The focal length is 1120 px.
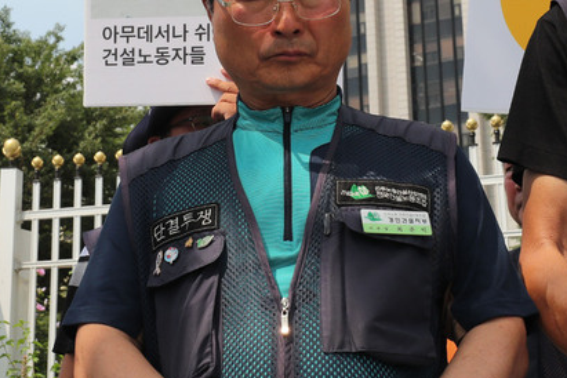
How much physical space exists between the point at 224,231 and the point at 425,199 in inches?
12.9

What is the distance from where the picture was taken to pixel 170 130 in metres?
3.54

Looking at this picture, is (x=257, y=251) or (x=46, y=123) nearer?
(x=257, y=251)

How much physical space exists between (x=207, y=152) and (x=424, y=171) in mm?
371

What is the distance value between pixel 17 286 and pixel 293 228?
5.24m

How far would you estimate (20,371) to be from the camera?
6.62m

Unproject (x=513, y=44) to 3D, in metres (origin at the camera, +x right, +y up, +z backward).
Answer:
(0.75, 0.47, -3.67)

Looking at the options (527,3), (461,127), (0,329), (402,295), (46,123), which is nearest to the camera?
(402,295)

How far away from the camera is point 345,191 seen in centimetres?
178

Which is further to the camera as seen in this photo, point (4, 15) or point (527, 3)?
point (4, 15)

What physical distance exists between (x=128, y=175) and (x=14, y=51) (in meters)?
24.0

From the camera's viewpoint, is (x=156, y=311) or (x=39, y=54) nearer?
(x=156, y=311)

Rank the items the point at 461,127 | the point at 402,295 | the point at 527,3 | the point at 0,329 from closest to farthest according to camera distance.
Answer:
the point at 402,295
the point at 527,3
the point at 0,329
the point at 461,127

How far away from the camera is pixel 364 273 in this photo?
1.73 m

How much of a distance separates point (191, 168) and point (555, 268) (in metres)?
0.62

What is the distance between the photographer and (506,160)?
1.95 m

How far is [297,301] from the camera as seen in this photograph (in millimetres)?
1722

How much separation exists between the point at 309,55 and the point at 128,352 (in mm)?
560

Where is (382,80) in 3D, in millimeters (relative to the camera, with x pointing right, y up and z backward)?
(4528, 4952, -51204)

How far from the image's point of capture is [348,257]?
1.74 m

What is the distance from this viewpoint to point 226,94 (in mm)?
3425

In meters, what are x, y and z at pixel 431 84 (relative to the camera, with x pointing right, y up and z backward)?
(6.63, 4.69, -50.50)

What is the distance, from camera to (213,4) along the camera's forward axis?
6.37 feet
